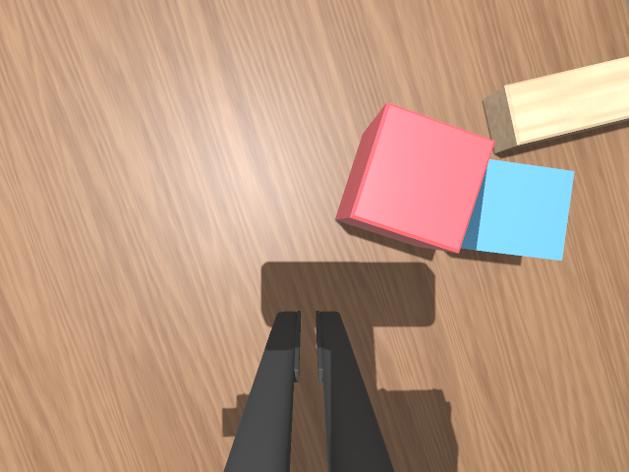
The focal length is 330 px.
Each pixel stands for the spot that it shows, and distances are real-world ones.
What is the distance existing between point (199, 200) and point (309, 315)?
71 mm

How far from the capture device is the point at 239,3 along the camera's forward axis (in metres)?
0.145

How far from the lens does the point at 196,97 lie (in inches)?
5.71

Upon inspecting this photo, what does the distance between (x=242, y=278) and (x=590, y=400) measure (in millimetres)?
177

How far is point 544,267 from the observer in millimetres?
158

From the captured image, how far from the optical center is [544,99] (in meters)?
0.138

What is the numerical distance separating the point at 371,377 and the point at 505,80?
0.492 ft

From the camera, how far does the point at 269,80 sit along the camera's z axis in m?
0.147

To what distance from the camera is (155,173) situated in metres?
0.145

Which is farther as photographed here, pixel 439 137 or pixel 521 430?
pixel 521 430

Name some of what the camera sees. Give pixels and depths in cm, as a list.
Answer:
- block [415, 179]: 11.1 cm
- cube [521, 210]: 12.2 cm

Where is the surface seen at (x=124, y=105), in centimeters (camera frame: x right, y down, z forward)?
(-8.1, -5.6, 14.3)

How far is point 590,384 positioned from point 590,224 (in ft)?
0.254

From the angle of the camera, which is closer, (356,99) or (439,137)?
(439,137)

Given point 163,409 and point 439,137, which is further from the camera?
point 163,409

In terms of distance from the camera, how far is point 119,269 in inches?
5.71

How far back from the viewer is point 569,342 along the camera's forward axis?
16.0 cm

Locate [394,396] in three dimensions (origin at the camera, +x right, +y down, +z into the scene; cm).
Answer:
(3.7, 7.4, 15.5)
